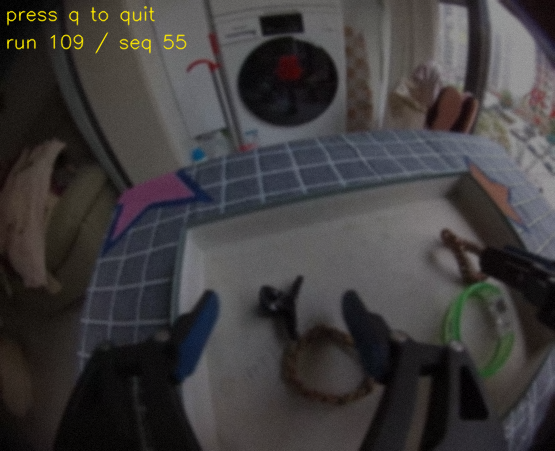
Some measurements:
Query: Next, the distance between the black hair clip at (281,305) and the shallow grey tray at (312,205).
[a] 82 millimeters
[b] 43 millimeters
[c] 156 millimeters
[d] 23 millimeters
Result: a
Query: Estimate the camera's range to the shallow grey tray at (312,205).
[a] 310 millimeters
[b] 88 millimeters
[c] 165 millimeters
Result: c
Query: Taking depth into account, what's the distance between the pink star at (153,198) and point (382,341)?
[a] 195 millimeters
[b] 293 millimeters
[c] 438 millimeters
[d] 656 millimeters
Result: b
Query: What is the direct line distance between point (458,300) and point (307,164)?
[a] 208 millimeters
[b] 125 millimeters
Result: a
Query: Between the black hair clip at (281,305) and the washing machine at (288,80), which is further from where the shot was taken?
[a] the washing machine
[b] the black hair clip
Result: a
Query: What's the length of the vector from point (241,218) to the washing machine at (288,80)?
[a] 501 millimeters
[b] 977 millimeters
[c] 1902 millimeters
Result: b
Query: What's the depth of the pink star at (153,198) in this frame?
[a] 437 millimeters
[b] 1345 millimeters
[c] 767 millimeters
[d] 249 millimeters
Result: d
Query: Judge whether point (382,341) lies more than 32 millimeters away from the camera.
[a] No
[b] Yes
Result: b
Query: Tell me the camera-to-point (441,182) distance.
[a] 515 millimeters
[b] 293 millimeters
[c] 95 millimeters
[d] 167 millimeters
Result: d
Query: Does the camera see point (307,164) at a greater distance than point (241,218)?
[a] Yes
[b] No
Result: a
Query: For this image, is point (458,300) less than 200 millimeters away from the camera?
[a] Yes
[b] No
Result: a
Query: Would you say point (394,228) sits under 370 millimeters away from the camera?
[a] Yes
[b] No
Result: a
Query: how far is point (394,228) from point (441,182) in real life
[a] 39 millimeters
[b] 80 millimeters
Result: b
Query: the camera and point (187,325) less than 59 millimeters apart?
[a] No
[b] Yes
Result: a
